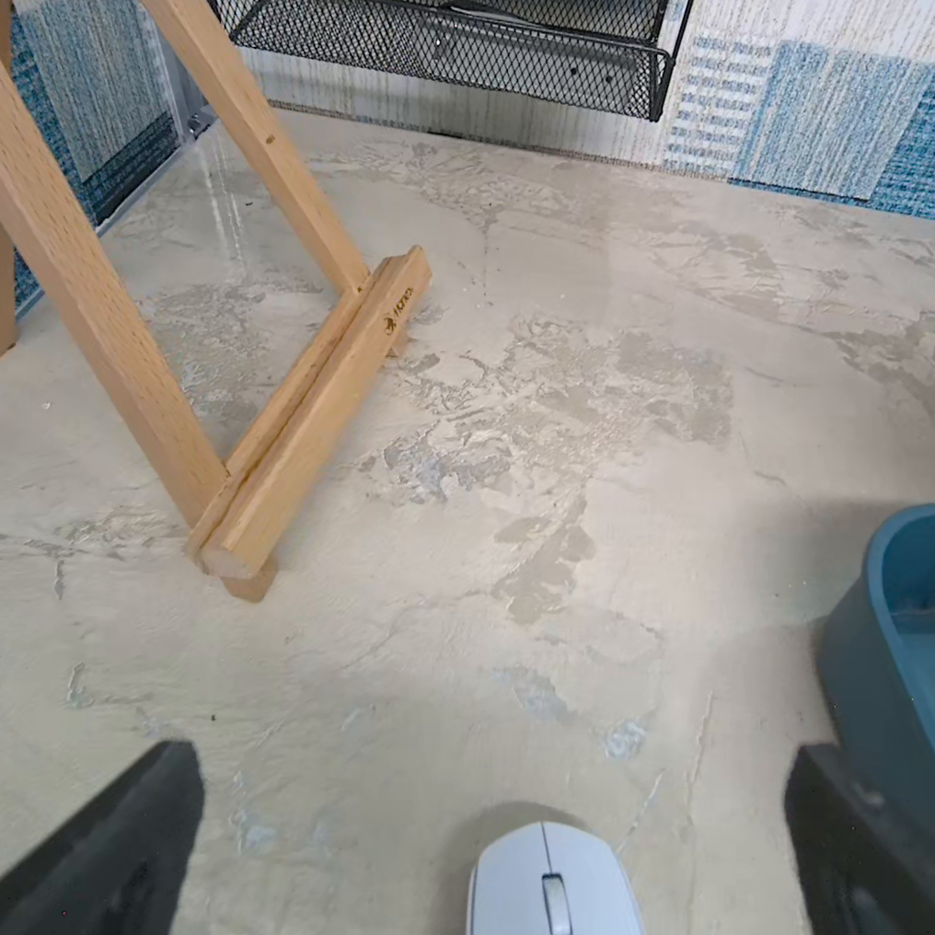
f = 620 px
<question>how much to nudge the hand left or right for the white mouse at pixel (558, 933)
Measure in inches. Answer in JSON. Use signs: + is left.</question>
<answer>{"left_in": -0.7}</answer>
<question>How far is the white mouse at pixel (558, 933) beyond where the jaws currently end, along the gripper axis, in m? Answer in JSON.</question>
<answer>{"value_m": 0.036}</answer>
